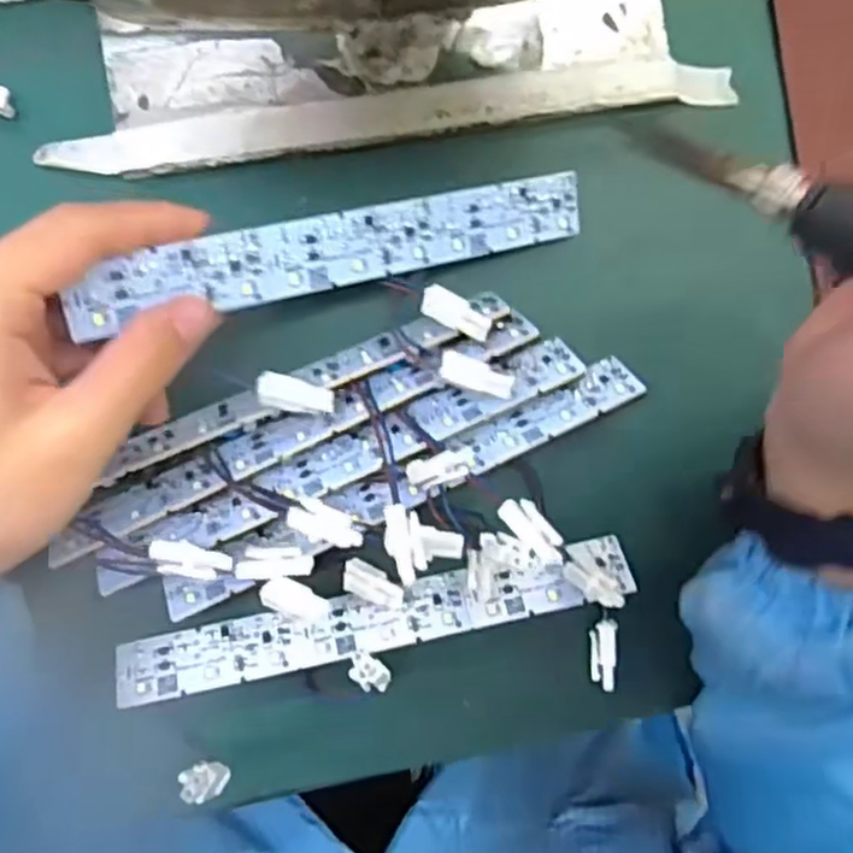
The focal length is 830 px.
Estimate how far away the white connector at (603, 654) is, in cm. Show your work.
Opposite edges: (605, 617), (604, 692)
Real span ≈ 2.9 cm
Apparent span = √((605 − 604)² + (692 − 617)²) = 75 px
Depth = focal length × real span ÷ apparent span = 830 × 2.9 ÷ 75 = 32.1 cm
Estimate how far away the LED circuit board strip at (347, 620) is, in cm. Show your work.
Opposite edges: (115, 679), (627, 565)
Real span ≈ 19.5 cm
Apparent span = √((627 − 115)² + (679 − 565)²) = 525 px
Depth = focal length × real span ÷ apparent span = 830 × 19.5 ÷ 525 = 30.8 cm
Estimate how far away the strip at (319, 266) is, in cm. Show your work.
Opposite edges: (63, 309), (579, 197)
Real span ≈ 18.5 cm
Apparent span = √((579 − 63)² + (309 − 197)²) = 528 px
Depth = focal length × real span ÷ apparent span = 830 × 18.5 ÷ 528 = 29.1 cm
